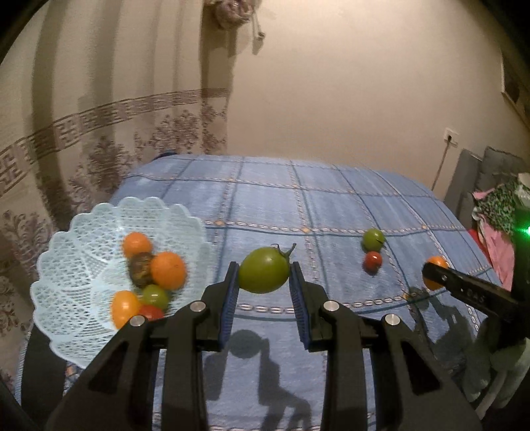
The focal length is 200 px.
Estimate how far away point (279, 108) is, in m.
0.980
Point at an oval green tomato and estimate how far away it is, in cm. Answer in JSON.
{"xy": [263, 274], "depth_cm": 10.4}
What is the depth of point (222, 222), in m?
0.291
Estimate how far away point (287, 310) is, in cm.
19.3
